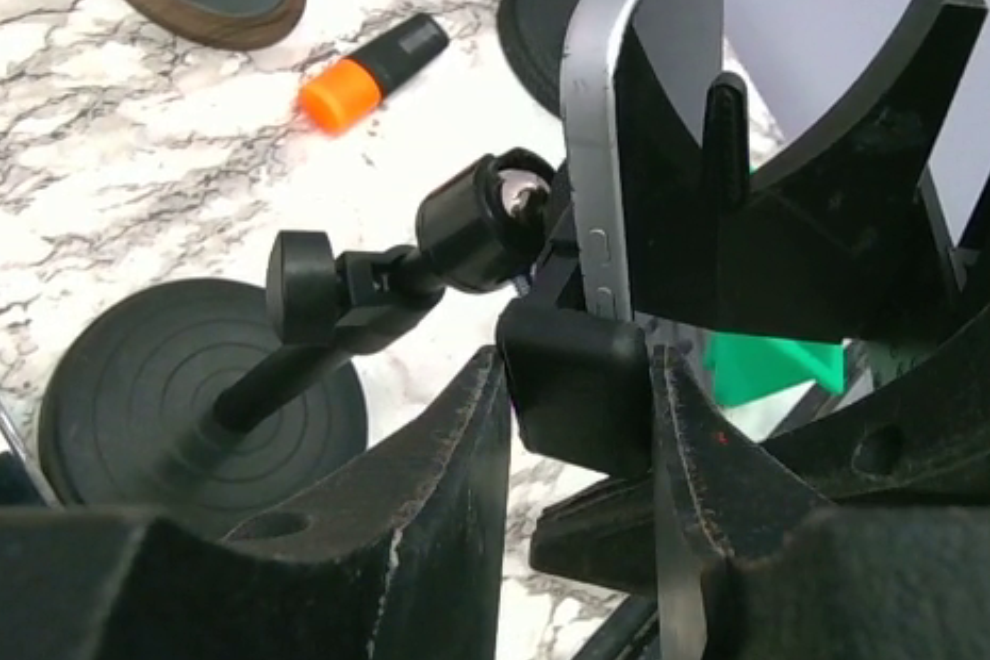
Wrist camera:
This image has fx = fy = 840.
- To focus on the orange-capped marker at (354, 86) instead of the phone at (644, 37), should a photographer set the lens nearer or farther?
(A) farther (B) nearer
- A
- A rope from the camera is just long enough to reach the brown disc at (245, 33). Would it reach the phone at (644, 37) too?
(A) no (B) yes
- B
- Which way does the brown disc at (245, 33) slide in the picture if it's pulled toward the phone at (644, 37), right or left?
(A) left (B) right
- B
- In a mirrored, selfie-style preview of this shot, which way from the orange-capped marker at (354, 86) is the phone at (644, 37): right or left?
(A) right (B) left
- B
